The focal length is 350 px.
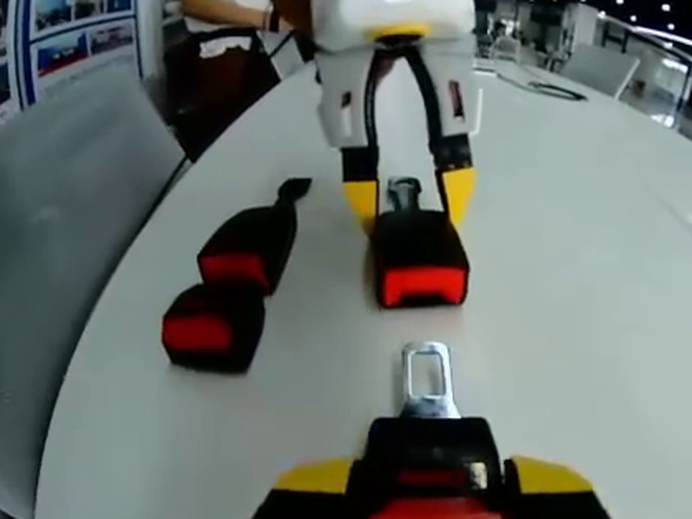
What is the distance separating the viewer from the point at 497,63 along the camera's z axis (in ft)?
3.913

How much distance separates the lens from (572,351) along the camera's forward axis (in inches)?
6.01

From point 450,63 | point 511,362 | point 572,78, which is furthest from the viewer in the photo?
point 572,78

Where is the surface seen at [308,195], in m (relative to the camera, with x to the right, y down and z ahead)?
(-0.035, -0.057, 0.310)

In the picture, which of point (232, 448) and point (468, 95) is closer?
point (232, 448)

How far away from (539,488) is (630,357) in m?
0.131

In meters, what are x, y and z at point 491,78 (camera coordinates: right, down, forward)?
(0.394, -0.555, 0.875)

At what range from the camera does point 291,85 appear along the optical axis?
2.821ft

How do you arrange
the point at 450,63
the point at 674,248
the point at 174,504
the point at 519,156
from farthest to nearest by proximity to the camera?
the point at 519,156 > the point at 674,248 > the point at 450,63 > the point at 174,504

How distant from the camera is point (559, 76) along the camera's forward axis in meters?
1.102

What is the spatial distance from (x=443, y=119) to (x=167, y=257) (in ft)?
0.753

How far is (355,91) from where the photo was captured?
0.626 feet

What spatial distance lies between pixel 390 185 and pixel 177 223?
0.655 feet

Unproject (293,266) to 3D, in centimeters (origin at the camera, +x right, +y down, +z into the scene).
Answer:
(-3.5, 0.4, 23.2)

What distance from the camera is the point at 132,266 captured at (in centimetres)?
26.1

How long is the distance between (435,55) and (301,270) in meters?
0.157

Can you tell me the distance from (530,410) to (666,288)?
0.553 feet

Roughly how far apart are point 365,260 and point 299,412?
11.2 centimetres

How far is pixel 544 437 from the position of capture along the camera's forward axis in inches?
4.71

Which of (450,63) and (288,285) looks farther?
(288,285)

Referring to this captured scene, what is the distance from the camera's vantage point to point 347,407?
14.7 centimetres

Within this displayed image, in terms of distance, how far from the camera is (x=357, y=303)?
0.198 meters

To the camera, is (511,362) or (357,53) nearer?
(511,362)
